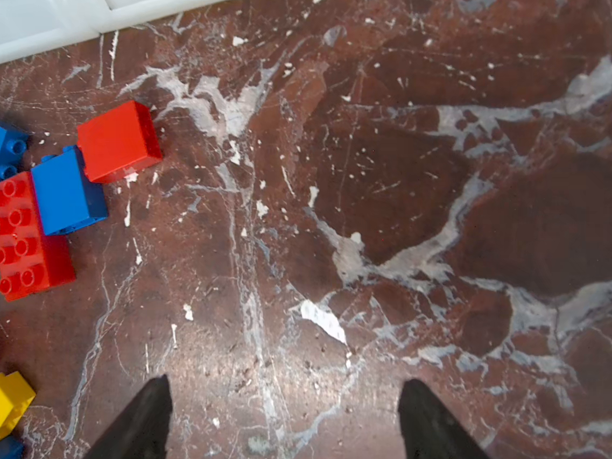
Operator: Which side of the gripper, left or right, faces away from the small square blue plastic brick at (72,204) in the camera image?
Robot: right
Operator: If someone wants the gripper to back off from the small square blue plastic brick at (72,204), which way, right or left, should they move it in the camera's view?
Robot: right
